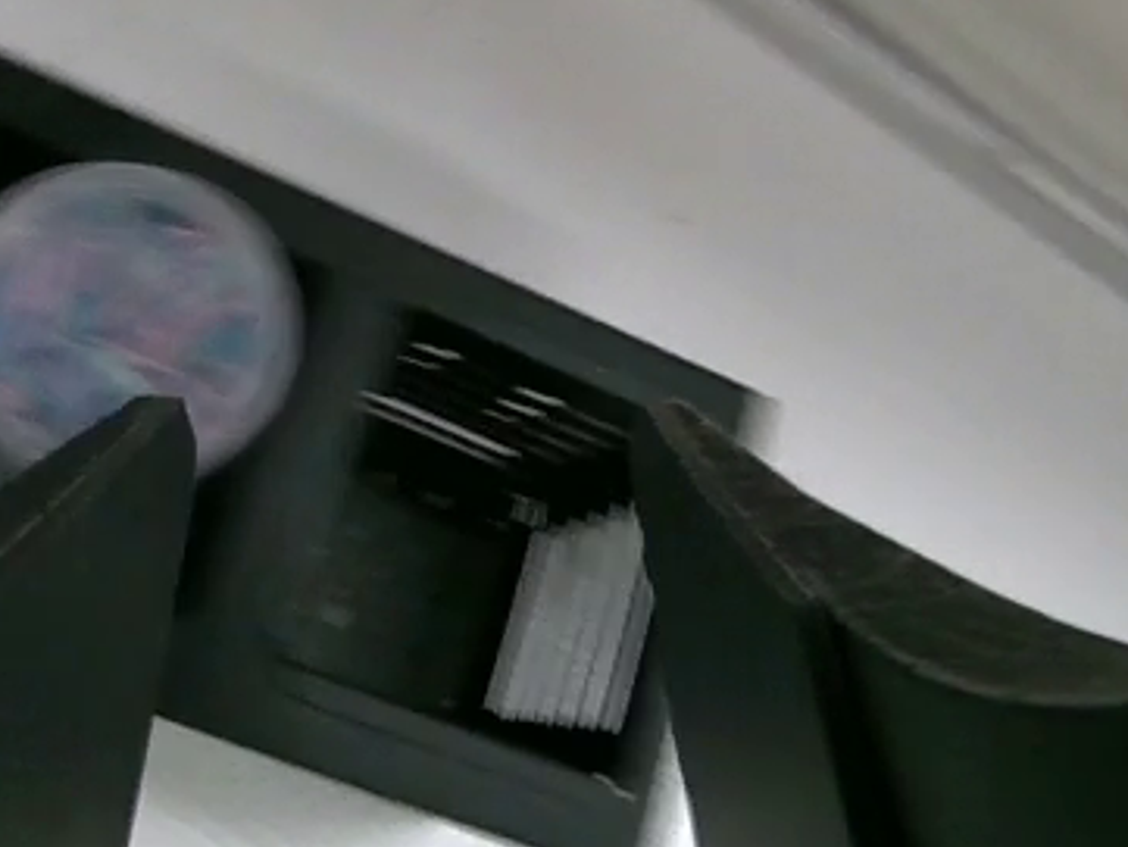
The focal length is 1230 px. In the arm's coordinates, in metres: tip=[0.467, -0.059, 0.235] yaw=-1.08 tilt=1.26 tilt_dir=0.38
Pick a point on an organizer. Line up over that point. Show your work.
Organizer: pixel (457, 414)
Spot straight below the gripper: (272, 533)
Offset right in the image ~ 0.054 m
Offset up in the image ~ 0.040 m
Image right, in the arm's axes = (cos(yaw), sin(yaw)) = (cos(-1.08), sin(-1.08)) = (0.471, -0.882)
Image up, in the arm's axes = (-sin(yaw), cos(yaw)) = (0.882, 0.471)
Move = offset right * image right + offset up * image up = 0.054 * (0.471, -0.882) + 0.040 * (0.882, 0.471) = (0.061, -0.029) m
Goal = tip + move = (0.467, -0.059) + (0.061, -0.029) = (0.528, -0.088) m
Length of the move = sqrt(0.061**2 + (-0.029)**2) = 0.068 m
Lined up before moving (within 0.02 m)? 0.068 >= 0.02, so no
